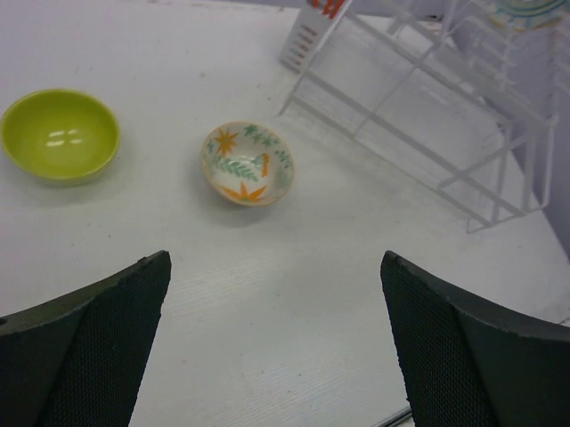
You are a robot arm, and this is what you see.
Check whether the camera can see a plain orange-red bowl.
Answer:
No.
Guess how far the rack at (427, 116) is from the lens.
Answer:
689 millimeters.
